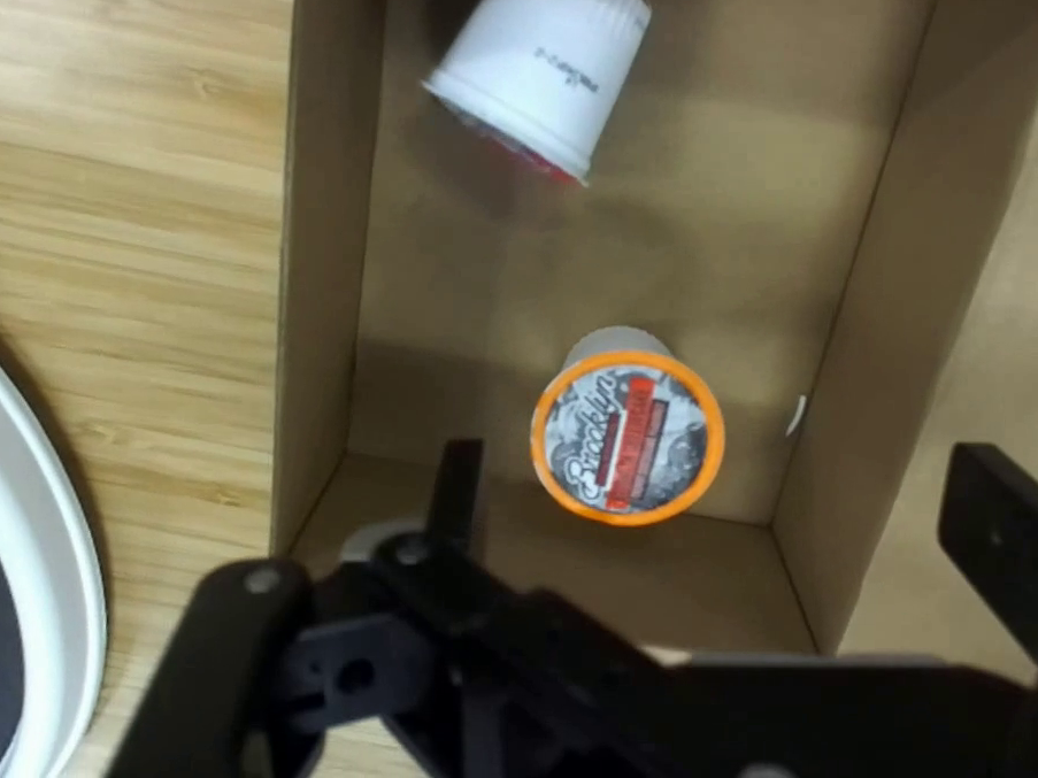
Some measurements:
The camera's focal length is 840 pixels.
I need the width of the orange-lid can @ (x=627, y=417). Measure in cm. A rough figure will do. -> About 5 centimetres.
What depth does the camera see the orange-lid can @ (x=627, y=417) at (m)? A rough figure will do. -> Roughly 0.22 metres.
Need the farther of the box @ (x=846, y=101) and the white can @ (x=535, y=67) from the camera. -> The box.
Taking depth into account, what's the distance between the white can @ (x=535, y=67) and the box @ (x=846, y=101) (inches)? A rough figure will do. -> Just about 4 inches.
